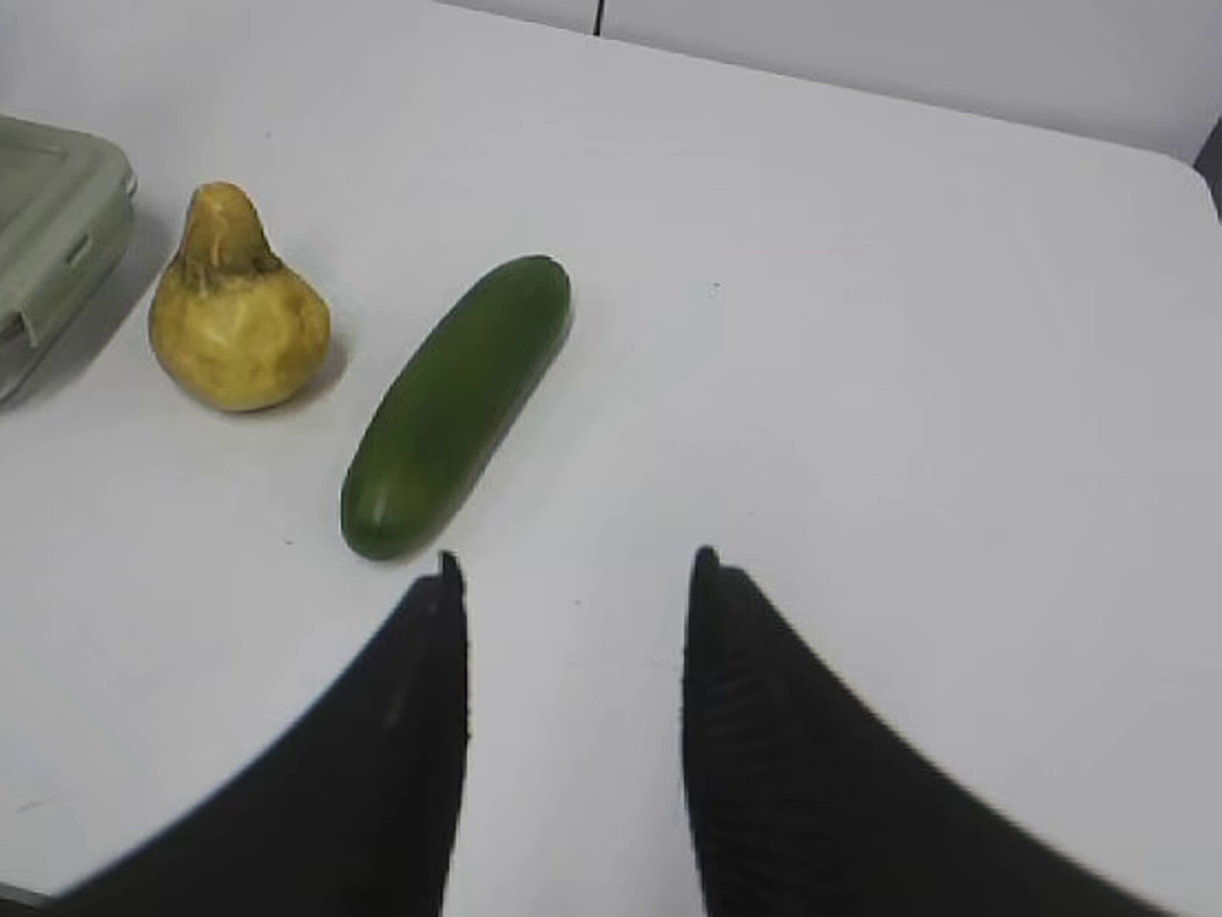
Operator: Can I get the width of the pear? (Unit: centimetres) Number only.
Robot: 6.2
Operator: i need the depth for the cucumber
(Unit: centimetres) Number only.
Robot: 43.0
